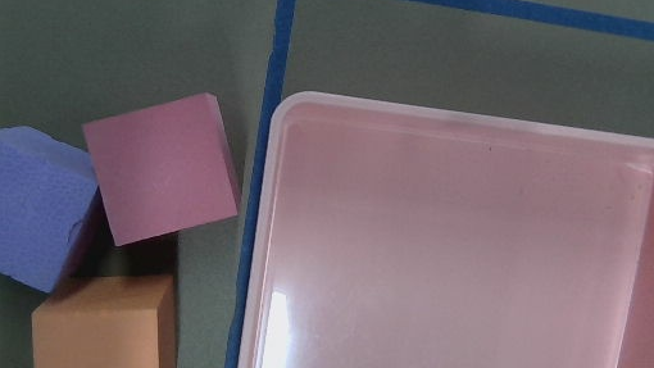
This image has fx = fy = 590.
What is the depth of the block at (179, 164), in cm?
27.7
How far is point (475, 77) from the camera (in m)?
0.340
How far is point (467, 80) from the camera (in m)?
0.340
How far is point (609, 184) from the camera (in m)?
0.350
